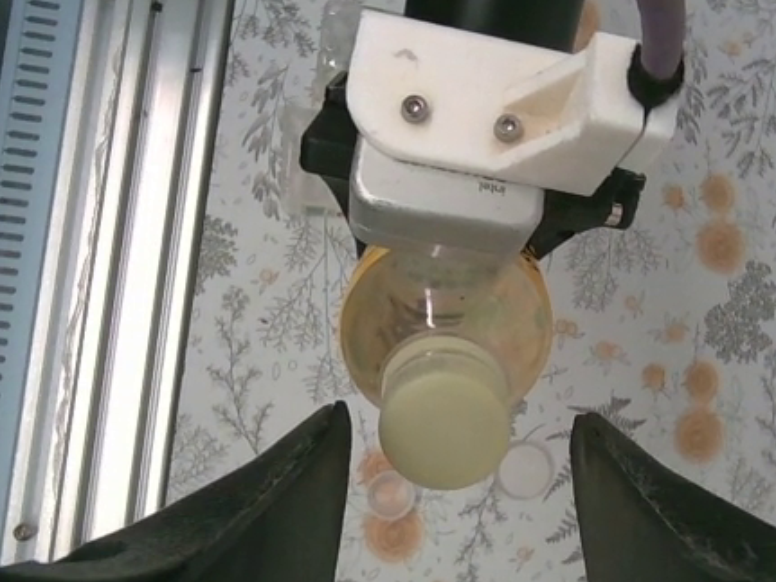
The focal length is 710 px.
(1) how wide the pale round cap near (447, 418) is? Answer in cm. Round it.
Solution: Something like 3 cm.
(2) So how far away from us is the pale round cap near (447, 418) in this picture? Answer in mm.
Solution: Approximately 153 mm.
